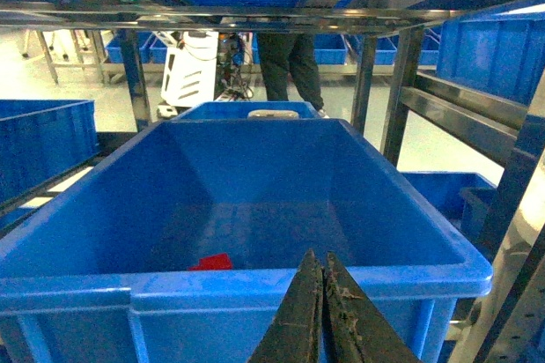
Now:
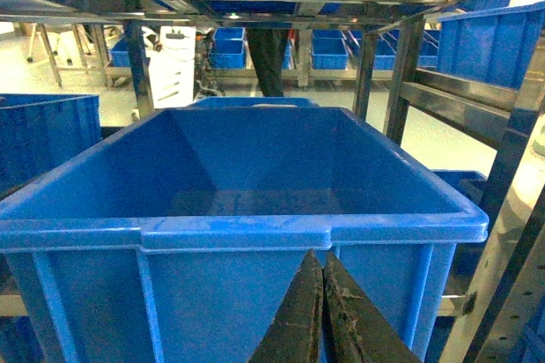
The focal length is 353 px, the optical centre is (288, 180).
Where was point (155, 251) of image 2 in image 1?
[146, 313]
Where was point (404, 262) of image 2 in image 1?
[404, 314]
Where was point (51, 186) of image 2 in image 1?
[40, 228]
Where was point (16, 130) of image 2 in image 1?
[9, 143]
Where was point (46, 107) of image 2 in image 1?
[40, 117]
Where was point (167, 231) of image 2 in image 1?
[158, 292]
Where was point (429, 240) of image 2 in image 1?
[429, 295]
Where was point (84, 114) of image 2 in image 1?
[79, 120]
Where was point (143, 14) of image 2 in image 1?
[136, 23]
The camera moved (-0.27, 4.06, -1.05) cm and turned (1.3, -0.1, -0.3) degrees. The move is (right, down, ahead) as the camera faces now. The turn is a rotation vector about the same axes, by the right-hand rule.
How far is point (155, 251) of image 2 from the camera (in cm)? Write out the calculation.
Match in image 1: (146, 313)
Lens distortion: small
With the camera's turn undone = (146, 313) rotated by (-1.3, 0.1, 0.3) degrees = (145, 321)
Parallax in y = 321 - 251 = 70 px
Pixels from centre = 321 - 180 = 141 px
Depth = (focal length · move down - pixels from centre · move ahead) / parallax = (353 · 4.06 - 141 · (-1.05)) / 70 = (1433.18 - (-148.05)) / 70 = 1581.23 / 70 = 22.6 cm
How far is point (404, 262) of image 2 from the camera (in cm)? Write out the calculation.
Match in image 1: (404, 314)
Lens distortion: small
With the camera's turn undone = (404, 314) rotated by (-1.3, 0.1, 0.3) degrees = (405, 324)
Parallax in y = 324 - 262 = 62 px
Pixels from centre = 324 - 180 = 144 px
Depth = (focal length · move down - pixels from centre · move ahead) / parallax = (353 · 4.06 - 144 · (-1.05)) / 62 = (1433.18 - (-151.2)) / 62 = 1584.38 / 62 = 25.6 cm
